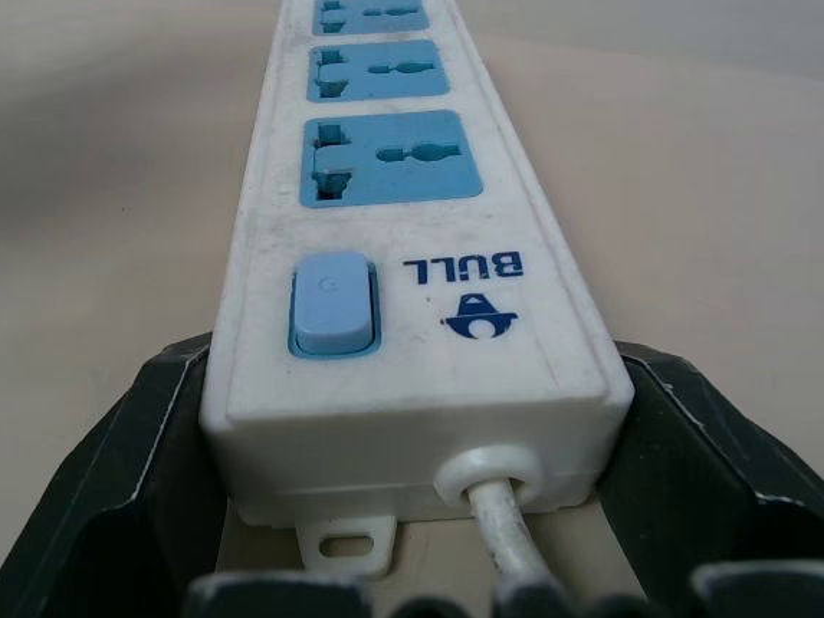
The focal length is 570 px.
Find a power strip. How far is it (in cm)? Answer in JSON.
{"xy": [413, 351], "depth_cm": 7.4}
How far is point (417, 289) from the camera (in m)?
0.08
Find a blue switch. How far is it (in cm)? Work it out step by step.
Position in the image: (332, 305)
Opposite edges: (294, 306), (371, 302)
Size in pixels = sqrt((371 - 294)**2 + (306 - 302)**2) = 77 px
Actual size ~ 1.0 cm
Distance from the camera = focal length * actual size / size in pixels = 570 * 1.0 / 77 = 7.4 cm
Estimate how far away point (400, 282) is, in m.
0.08
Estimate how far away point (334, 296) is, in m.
0.08
